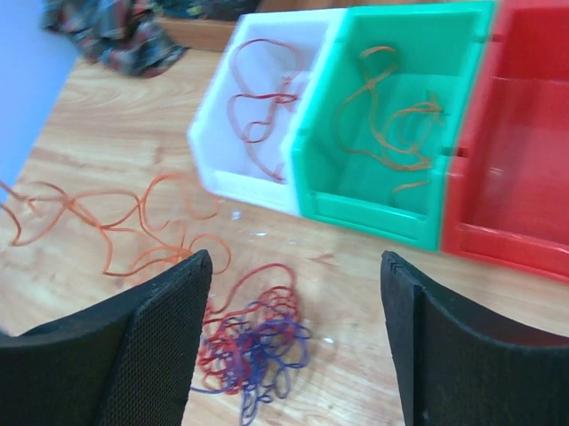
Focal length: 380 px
Question: What is the depth value of the spot at pixel x=493, y=73, in inches?
Answer: 9.6

Question: Camera-wise, the spot at pixel x=70, y=75 or the spot at pixel x=210, y=98, which is closer?
Answer: spot at pixel x=210, y=98

Question: Which is nearer in depth, the spot at pixel x=258, y=143 or the spot at pixel x=84, y=21?
Answer: spot at pixel x=258, y=143

Question: Tell me: the spot at pixel x=123, y=43 or the spot at pixel x=244, y=110, which is nearer the camera?
Answer: spot at pixel x=244, y=110

Question: What is the Euclidean distance between the spot at pixel x=84, y=21 and the spot at pixel x=123, y=43, in inches?
Answer: 4.2

